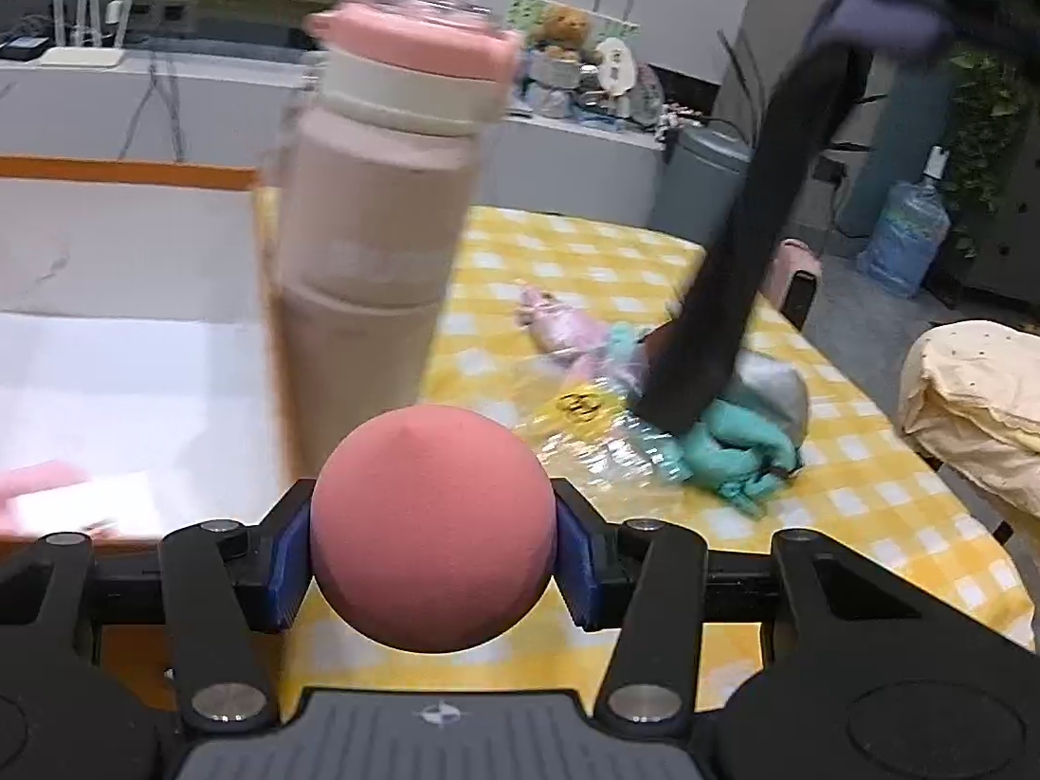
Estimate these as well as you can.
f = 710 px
<question>How wide must the gripper open to fit around the pink sponge ball at pixel (434, 530)?</question>
<answer>Somewhere near 4.5 centimetres.</answer>
<question>The pink sponge ball at pixel (434, 530) — depth?</question>
<answer>The camera is 11.7 centimetres from the pink sponge ball at pixel (434, 530).</answer>
